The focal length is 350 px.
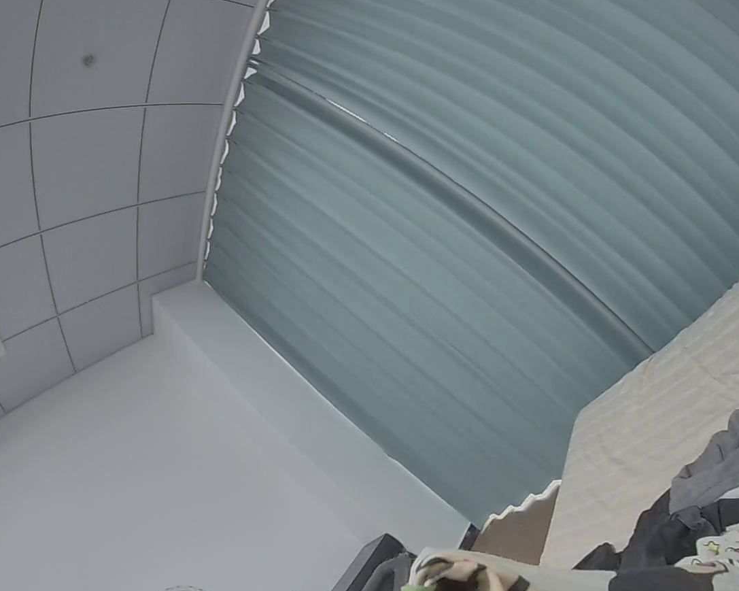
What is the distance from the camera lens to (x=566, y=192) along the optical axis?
1.248 m

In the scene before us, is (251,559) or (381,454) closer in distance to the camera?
(251,559)

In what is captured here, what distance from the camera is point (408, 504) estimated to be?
2014 mm

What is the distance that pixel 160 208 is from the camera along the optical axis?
2.188 metres

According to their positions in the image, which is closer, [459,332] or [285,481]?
[459,332]

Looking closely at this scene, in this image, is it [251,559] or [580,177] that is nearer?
[580,177]

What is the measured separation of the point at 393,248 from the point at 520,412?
3.430 ft

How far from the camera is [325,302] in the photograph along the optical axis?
2144 millimetres

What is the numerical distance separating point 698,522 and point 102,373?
126.48 inches

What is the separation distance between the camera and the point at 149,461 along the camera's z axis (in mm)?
1954

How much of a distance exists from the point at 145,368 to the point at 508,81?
2884mm

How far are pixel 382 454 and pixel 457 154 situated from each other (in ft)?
6.125

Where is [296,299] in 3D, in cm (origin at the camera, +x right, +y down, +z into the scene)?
(-46.6, 1.9, 227.9)

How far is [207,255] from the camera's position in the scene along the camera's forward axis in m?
2.721

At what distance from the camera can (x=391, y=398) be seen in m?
2.085

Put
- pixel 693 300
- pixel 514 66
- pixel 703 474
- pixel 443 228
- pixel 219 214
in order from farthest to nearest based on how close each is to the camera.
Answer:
pixel 219 214 → pixel 443 228 → pixel 514 66 → pixel 693 300 → pixel 703 474

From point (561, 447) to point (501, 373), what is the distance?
518mm

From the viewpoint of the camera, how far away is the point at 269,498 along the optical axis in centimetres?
204.4

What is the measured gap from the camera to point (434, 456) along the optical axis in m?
2.043

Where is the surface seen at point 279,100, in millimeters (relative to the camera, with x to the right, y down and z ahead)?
(-507, -1095, 1905)

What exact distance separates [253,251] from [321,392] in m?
1.066

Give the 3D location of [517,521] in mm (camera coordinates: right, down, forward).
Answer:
(883, 1328, 1704)

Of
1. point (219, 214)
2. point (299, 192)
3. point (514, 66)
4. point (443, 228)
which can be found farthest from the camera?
point (219, 214)
